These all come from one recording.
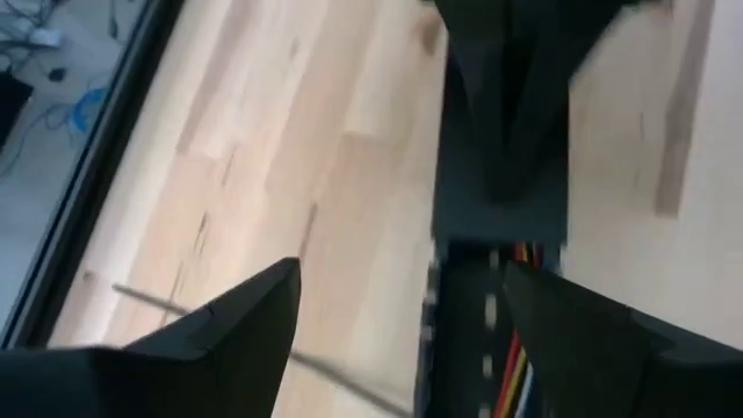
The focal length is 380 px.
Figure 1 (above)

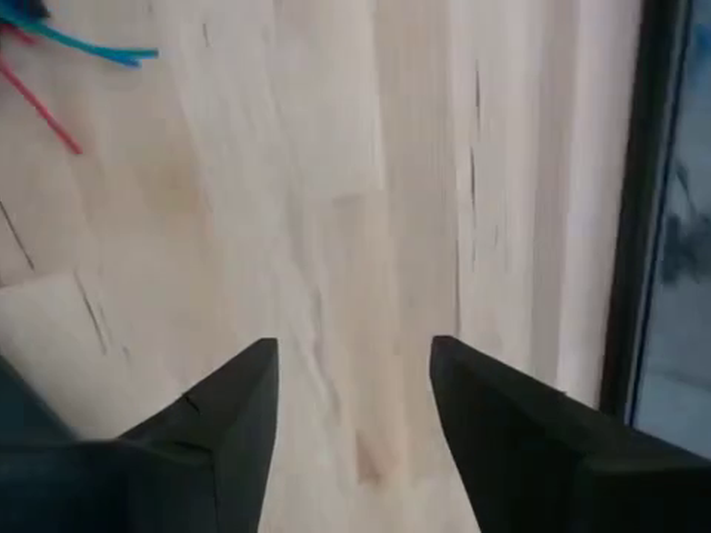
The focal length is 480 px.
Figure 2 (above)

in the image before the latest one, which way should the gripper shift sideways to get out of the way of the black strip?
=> Right.
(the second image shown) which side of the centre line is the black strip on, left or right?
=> Right.
